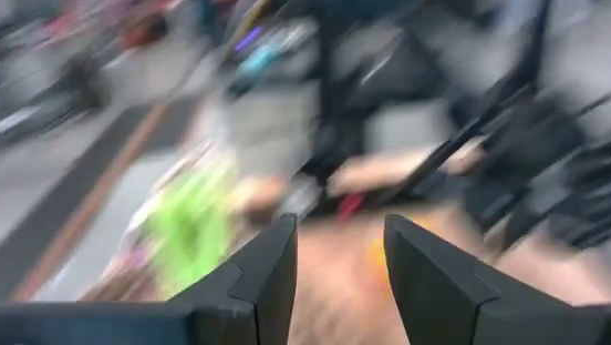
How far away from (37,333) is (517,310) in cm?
6.2

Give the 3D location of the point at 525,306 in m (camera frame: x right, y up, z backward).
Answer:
(0.034, -0.021, -0.055)

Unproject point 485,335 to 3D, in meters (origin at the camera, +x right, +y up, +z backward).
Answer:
(0.028, -0.026, -0.056)

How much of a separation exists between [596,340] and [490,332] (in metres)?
0.019

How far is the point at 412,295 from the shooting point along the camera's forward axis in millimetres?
84

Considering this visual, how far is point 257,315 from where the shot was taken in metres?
0.059

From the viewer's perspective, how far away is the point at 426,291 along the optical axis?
76 millimetres

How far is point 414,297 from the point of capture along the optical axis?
3.26 inches

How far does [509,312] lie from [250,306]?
0.039 meters

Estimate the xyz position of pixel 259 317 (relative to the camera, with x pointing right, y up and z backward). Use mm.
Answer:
(-8, -24, -60)

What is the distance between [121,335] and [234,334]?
0.015 meters

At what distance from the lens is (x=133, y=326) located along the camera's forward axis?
0.035 meters

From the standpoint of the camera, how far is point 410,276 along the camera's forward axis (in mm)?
84

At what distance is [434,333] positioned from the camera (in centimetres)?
7.3

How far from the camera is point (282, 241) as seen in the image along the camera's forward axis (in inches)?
3.32

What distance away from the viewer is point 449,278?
0.217 feet
